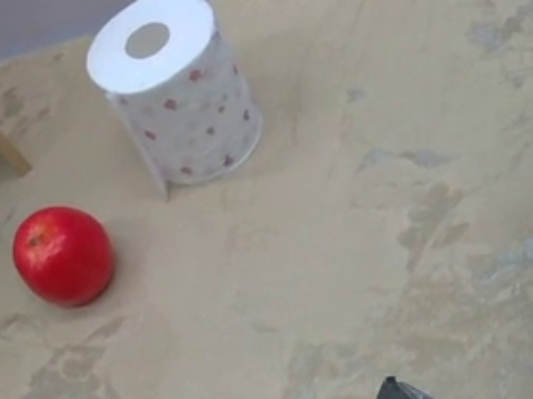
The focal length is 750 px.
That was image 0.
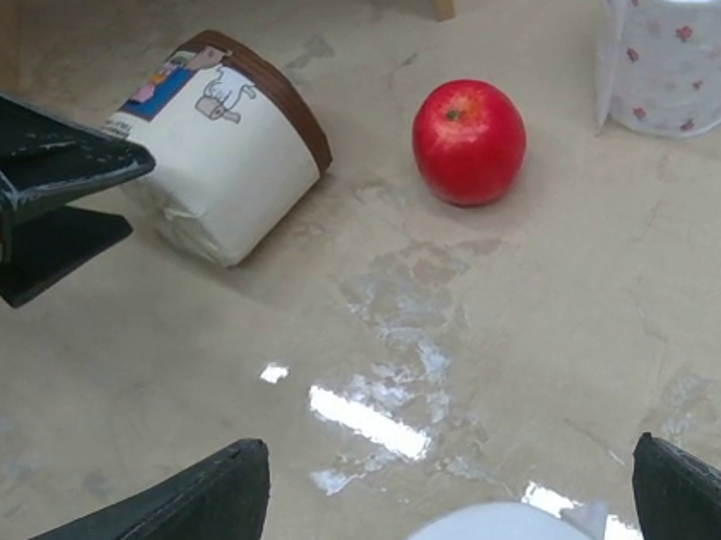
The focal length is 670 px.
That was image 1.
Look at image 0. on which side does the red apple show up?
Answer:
Left
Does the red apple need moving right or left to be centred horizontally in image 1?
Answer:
Left
